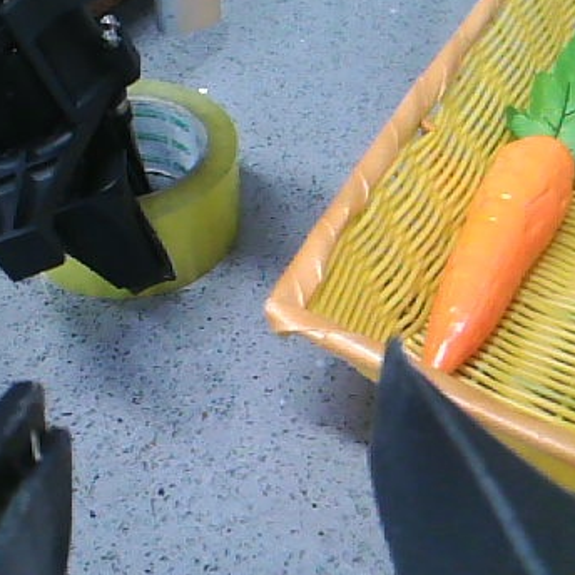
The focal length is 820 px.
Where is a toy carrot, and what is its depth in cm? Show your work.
Location: (517, 211)
Endpoints: (480, 186), (560, 223)
Size in pixels = sqrt((560 - 480)^2 + (223 - 186)^2) = 88 px
True size: about 3.7 cm
Depth = focal length * true size / size in pixels = 820 * 3.7 / 88 = 34.5 cm
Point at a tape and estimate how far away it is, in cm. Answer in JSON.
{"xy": [188, 137], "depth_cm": 41.6}
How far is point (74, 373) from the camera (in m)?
0.349
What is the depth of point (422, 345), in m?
0.334
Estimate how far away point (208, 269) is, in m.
0.385
